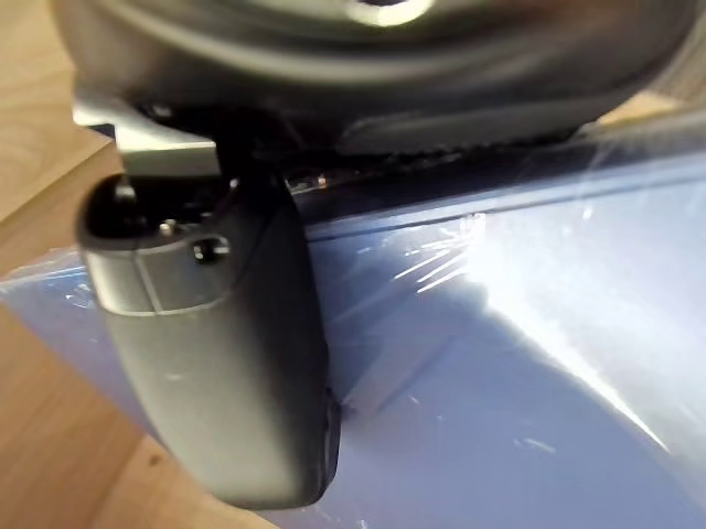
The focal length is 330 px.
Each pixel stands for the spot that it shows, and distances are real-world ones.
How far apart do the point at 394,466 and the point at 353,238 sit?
0.087m

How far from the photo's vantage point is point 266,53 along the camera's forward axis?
4.1 cm

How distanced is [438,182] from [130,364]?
6.6cm

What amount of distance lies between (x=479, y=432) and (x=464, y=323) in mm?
41

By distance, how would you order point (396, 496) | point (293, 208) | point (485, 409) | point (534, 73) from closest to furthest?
point (534, 73)
point (293, 208)
point (485, 409)
point (396, 496)

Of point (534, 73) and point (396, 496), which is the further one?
point (396, 496)

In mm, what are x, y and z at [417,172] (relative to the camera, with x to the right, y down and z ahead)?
(12, -21, 71)

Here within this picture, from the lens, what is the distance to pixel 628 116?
12.3 centimetres

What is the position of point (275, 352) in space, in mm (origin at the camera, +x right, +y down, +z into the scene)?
(-16, 15, 60)

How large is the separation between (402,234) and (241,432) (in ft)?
0.164

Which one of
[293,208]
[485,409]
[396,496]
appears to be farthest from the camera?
[396,496]

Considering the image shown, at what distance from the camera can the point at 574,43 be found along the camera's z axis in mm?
39

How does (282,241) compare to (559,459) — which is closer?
(282,241)

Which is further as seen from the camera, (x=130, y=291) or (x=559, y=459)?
(x=559, y=459)

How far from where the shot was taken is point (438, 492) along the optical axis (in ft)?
0.384

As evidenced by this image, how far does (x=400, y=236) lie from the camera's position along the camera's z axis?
69mm

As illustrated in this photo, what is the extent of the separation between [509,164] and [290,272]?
4.7 cm

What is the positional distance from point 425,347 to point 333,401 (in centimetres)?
2.9

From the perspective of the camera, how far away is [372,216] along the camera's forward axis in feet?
0.225

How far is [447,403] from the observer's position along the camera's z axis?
0.304 feet

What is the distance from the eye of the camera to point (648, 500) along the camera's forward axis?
94 millimetres

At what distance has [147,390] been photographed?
2.37 inches

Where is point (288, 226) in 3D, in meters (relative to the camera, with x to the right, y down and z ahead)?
(-0.013, -0.008, 0.061)
